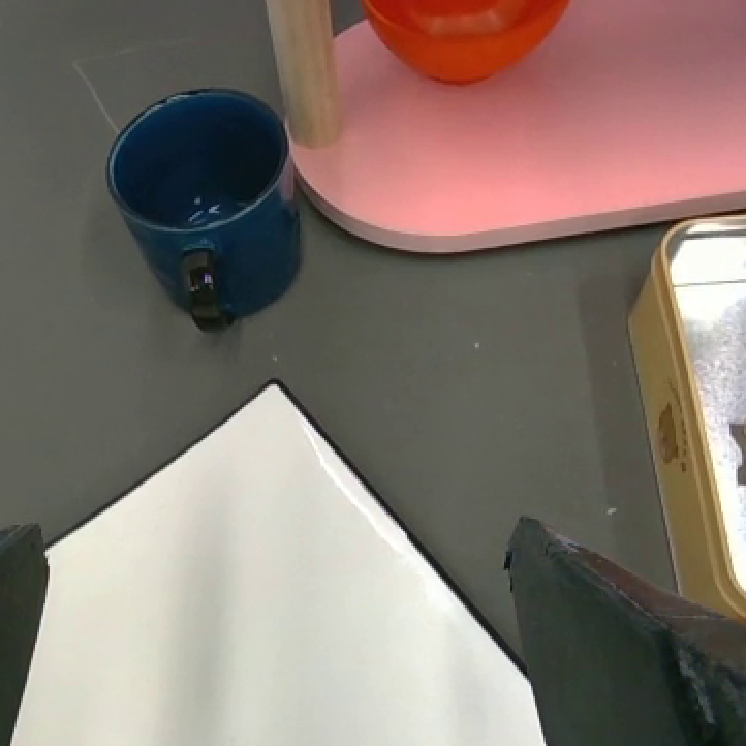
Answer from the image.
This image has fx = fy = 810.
Q: Turning the photo upside down by spinning it 180 degrees, on which side would the dark blue mug at (201,174) appear, left or right?
a: right b: left
A: a: right
Q: In a top-to-bottom list of what's in the photo, would the dark blue mug at (201,174) be placed after the white card at (273,722)?
a: yes b: no
A: b: no
